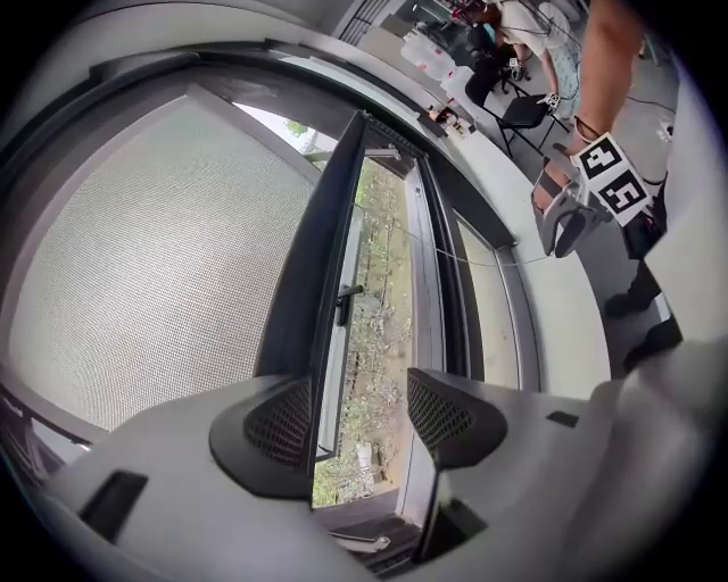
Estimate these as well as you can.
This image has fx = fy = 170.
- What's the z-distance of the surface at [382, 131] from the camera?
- About 38.0 cm
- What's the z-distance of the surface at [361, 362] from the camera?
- About 161.1 cm
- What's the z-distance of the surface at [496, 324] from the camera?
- About 70.6 cm
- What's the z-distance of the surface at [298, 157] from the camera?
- About 46.0 cm
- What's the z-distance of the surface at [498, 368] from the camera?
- About 65.6 cm
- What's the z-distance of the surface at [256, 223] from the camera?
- About 36.7 cm
